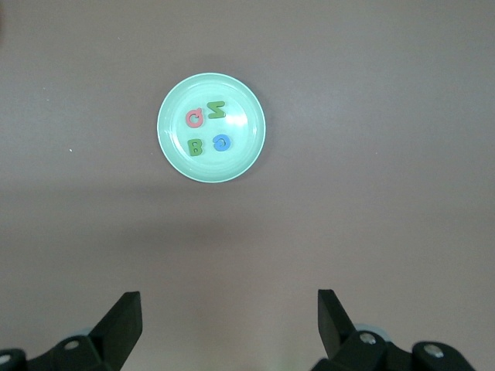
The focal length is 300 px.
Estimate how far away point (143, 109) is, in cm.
56.5
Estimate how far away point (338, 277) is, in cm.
60.9
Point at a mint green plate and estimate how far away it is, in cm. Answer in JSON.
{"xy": [210, 116], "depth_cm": 56.1}
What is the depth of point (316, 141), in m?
0.570
